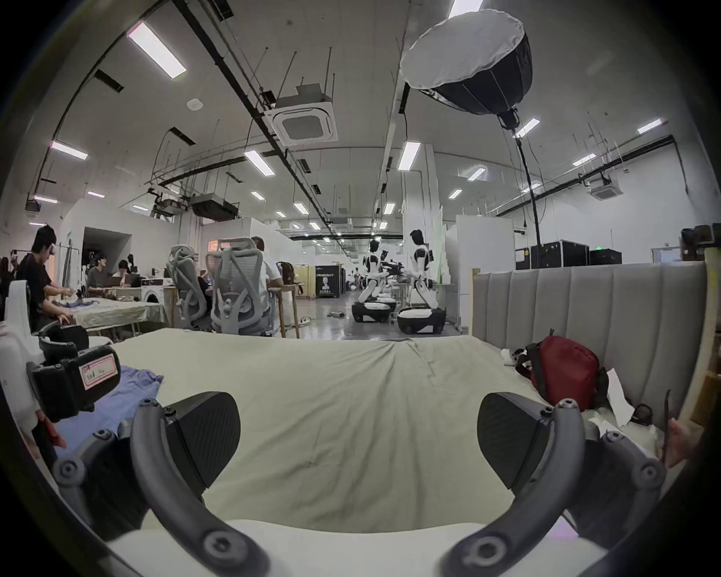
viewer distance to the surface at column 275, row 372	65 centimeters
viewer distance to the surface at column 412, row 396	52 centimeters
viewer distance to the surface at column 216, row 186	574 centimeters
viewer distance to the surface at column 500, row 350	79 centimeters
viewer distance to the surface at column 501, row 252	281 centimeters
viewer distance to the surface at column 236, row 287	145 centimeters
